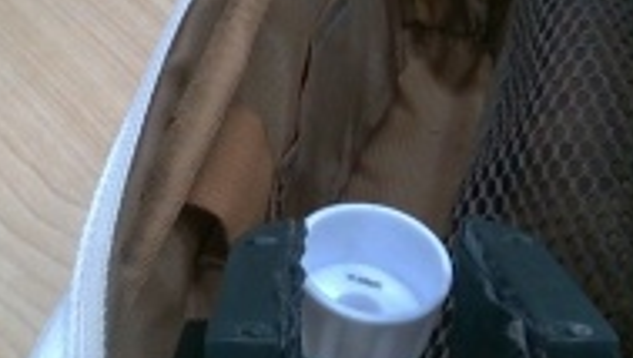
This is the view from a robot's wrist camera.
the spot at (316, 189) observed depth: 19.5 cm
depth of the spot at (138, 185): 10.9 cm
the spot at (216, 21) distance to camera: 13.2 cm
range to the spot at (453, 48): 26.0 cm
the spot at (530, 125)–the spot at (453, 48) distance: 10.6 cm
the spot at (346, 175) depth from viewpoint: 22.2 cm
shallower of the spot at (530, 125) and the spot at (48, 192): the spot at (530, 125)
